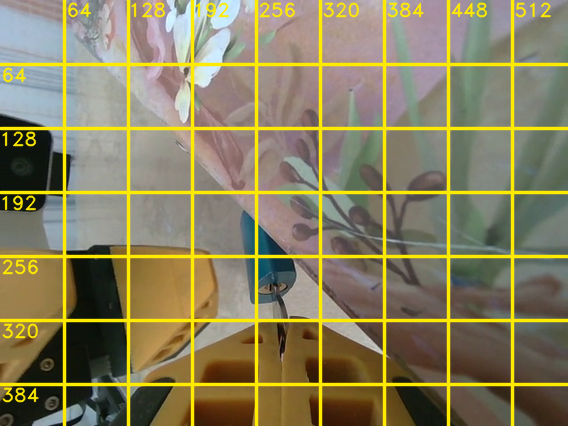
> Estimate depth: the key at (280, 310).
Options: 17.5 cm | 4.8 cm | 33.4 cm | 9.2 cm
9.2 cm
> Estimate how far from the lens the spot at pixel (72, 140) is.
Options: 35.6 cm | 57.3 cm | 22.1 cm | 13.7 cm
57.3 cm
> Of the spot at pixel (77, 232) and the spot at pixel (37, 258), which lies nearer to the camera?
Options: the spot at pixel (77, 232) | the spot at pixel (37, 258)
the spot at pixel (37, 258)
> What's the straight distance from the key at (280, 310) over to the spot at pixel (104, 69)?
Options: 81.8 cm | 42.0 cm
42.0 cm
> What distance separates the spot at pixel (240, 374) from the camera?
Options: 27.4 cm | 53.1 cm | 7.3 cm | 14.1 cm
7.3 cm
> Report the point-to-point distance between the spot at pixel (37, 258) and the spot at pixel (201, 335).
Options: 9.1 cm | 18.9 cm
18.9 cm
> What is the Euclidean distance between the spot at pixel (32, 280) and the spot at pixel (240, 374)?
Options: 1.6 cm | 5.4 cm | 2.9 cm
5.4 cm
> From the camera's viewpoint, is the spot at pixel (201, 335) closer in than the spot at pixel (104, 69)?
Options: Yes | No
Yes
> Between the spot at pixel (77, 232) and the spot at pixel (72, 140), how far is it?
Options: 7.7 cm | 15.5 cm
15.5 cm
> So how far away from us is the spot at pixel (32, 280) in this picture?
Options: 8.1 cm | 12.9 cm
8.1 cm
